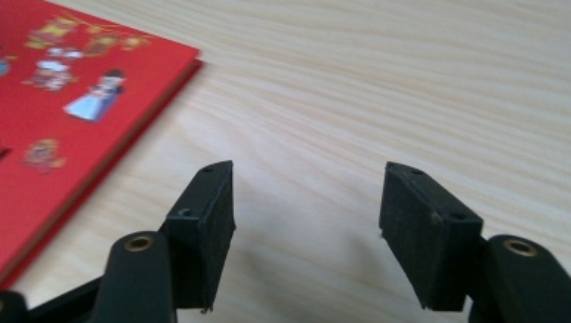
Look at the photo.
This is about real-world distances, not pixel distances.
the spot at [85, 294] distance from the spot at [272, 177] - 8.2 cm
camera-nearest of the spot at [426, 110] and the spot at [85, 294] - The spot at [85, 294]
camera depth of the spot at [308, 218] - 12.3 cm
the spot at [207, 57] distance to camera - 17.1 cm
